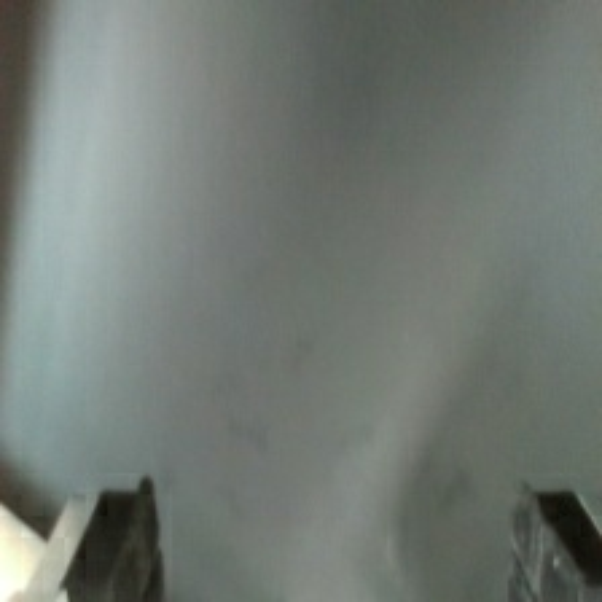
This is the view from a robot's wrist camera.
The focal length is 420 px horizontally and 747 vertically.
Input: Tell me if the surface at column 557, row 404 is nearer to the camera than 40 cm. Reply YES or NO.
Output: YES
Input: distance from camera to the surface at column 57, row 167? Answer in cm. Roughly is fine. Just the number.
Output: 15
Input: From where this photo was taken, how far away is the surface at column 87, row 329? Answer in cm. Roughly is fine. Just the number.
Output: 17
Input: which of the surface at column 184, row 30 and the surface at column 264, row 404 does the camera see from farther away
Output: surface at column 264, row 404
